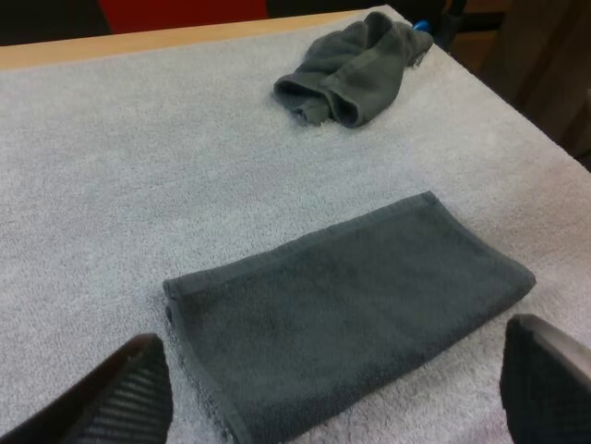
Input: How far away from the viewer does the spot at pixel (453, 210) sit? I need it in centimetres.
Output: 49.3 centimetres.
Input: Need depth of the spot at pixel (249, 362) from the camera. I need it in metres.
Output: 0.339 metres.
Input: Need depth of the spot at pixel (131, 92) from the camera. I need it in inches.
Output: 18.3 inches.
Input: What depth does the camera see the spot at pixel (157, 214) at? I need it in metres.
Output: 0.396 metres.
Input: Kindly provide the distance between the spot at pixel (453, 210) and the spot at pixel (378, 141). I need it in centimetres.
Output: 9.8 centimetres.
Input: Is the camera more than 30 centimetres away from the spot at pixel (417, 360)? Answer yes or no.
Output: Yes.
